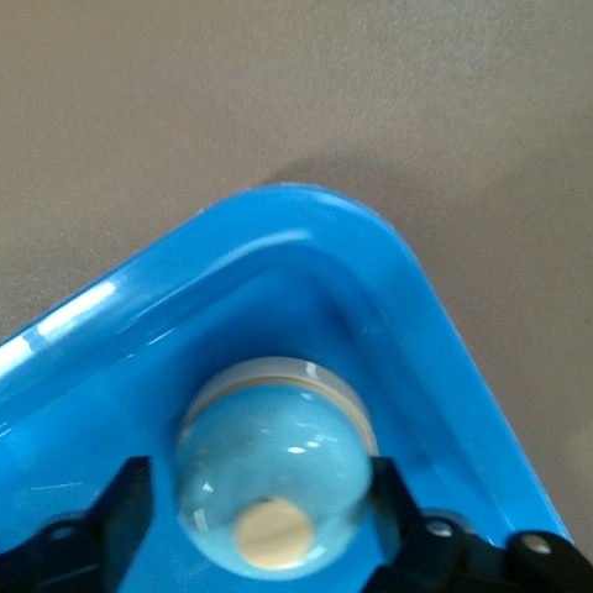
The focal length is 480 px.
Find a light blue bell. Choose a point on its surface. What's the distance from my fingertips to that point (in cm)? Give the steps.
Where the fingertips would meet: at (259, 472), depth: about 16.4 cm
Light blue bell: at (273, 463), depth: about 12.6 cm
Ahead = object depth - fingertip depth = 12.6 - 16.4 = -3.8 cm
Right of the fingertips: about 0.6 cm
Down from the fingertips: about -1.6 cm
Distance = sqrt(ahead^2 + right^2 + down^2) = sqrt((-3.8)^2 + 0.6^2 + (-1.6)^2) = 4.2 cm
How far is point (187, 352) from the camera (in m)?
0.155
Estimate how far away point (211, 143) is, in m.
0.140
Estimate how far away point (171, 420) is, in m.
0.161
